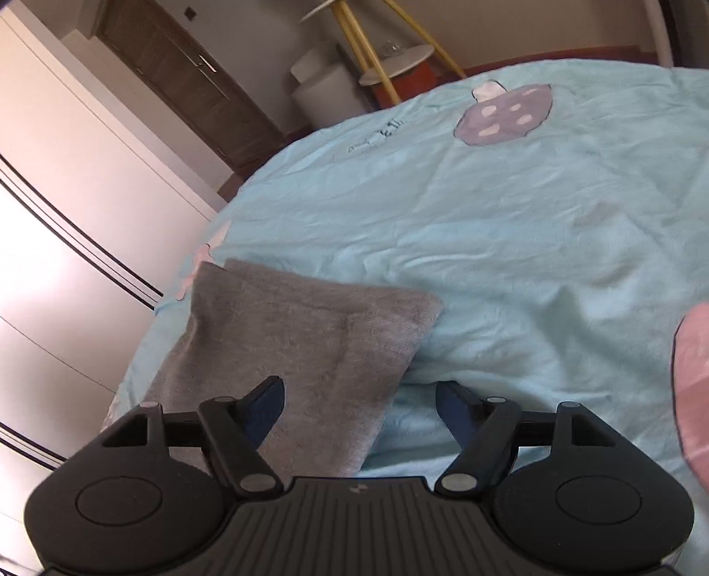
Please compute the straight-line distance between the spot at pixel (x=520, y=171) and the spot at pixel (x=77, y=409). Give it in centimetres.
153.7

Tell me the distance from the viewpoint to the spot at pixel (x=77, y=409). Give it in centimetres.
95.7

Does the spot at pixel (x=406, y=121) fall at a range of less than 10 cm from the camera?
no

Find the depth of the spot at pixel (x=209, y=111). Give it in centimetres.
260.7

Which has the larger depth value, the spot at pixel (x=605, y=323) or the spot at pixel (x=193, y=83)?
spot at pixel (x=193, y=83)

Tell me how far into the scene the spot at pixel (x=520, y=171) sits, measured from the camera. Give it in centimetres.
20.4

